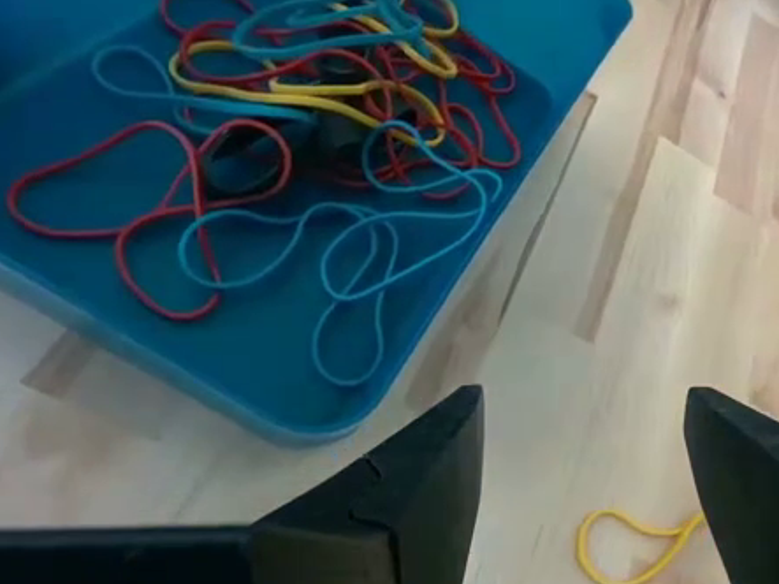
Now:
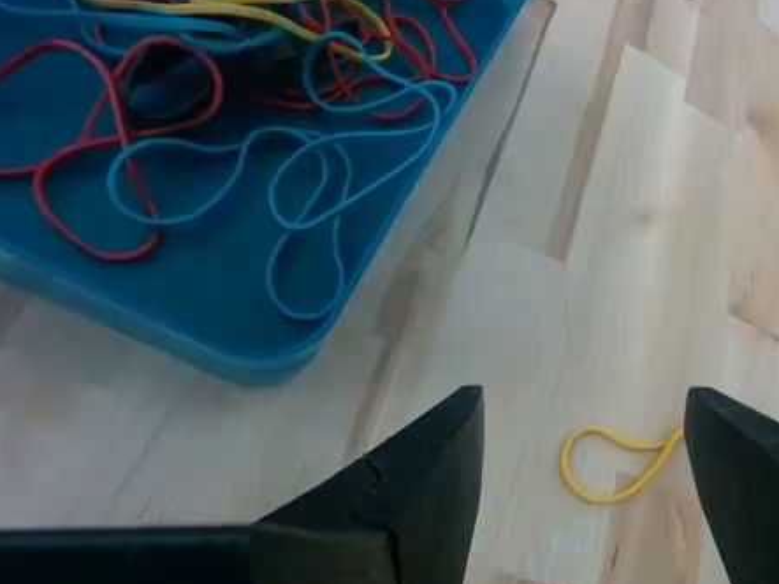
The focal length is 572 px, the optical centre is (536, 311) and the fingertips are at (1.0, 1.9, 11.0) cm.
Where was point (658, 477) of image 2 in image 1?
[673, 564]
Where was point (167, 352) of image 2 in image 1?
[216, 410]
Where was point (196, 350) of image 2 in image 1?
[238, 411]
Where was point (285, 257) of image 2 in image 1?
[331, 326]
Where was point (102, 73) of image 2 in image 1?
[188, 149]
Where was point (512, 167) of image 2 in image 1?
[547, 250]
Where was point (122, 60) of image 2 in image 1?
[207, 139]
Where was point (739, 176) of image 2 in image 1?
[764, 267]
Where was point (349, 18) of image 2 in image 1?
[407, 107]
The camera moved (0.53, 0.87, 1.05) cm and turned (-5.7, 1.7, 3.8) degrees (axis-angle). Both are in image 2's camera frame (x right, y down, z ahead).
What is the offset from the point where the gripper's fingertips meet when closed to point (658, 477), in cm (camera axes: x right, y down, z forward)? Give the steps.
Same point in image 1: (673, 564)
Lens distortion: small, but the shift is too small to rely on once the turn is undone
Depth by eye ≈ 23.8 cm
Right of the camera = (x - centre x) · depth / focal length = (658 - 536) · 23.8 / 572 = 5.1 cm
Down from the camera = (y - centre y) · depth / focal length = (477 - 311) · 23.8 / 572 = 6.9 cm
Offset = (right, down, depth) - fingertips = (5.1, 6.9, 23.8) - (1.0, 1.9, 11.0) = (4.1, 5.0, 12.8) cm
Between the fingers? no
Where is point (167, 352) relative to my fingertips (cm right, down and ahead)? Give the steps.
Same point in image 1: (216, 410)
Lens distortion: small
Without the rotation = (216, 410) rotated by (5.7, -1.7, -3.8) degrees = (204, 375)
Disparity in x = 204 - 167 = 37 px
Pixels from centre = 204 - 536 = -332 px
Depth = (focal length · move right - pixels from centre · move ahead) / disparity = (572 · 0.53 - (-332) · 1.05) / 37 = (303.16 - (-348.6)) / 37 = 651.76 / 37 = 17.6 cm
Right of the camera ≈ -11.5 cm
Down from the camera ≈ 1.3 cm
Offset = (right, down, depth) - fingertips = (-11.5, 1.3, 17.6) - (1.0, 1.9, 11.0) = (-12.5, -0.6, 6.6) cm
Between the fingers? no
